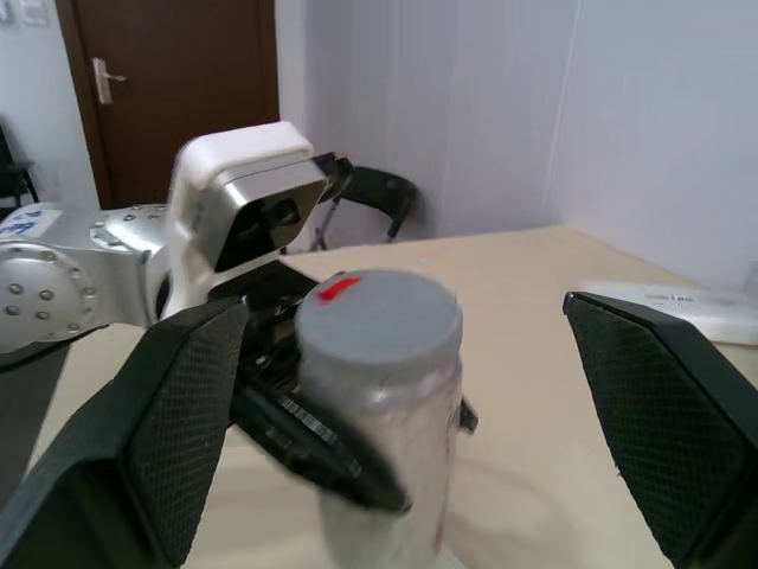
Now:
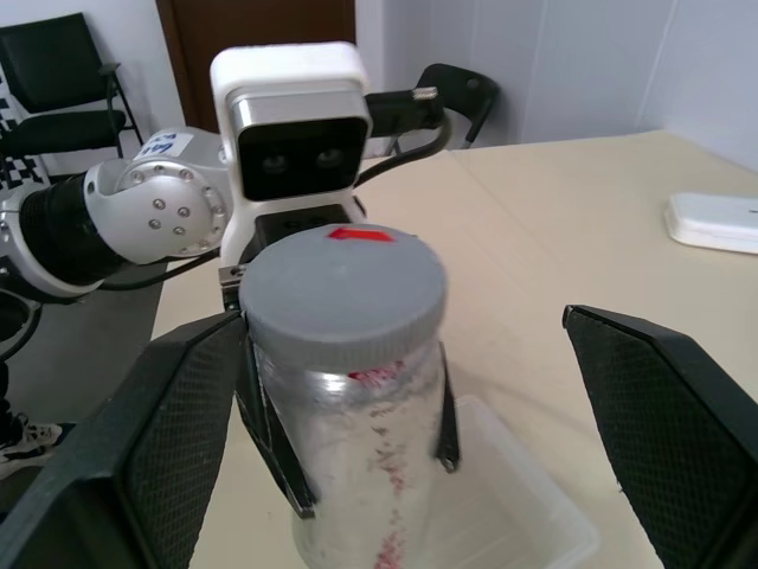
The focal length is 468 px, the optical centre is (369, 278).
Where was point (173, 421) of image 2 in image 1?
on the gripper
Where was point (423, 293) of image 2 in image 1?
moved
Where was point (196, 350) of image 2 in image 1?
on the gripper
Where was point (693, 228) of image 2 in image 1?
hidden
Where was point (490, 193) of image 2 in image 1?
hidden
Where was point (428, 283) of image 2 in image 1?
moved
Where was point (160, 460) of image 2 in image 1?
on the gripper
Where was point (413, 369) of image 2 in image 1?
moved
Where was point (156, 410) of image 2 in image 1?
on the gripper
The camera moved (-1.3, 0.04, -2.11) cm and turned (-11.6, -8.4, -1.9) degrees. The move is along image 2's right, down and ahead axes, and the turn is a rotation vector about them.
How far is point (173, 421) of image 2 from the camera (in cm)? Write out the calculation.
Match in image 1: it moves with the camera, so can't triangulate
Estimated depth ≈ 6.6 cm
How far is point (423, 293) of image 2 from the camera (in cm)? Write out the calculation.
Match in image 1: it moved, so can't triangulate
Estimated depth ≈ 10.0 cm
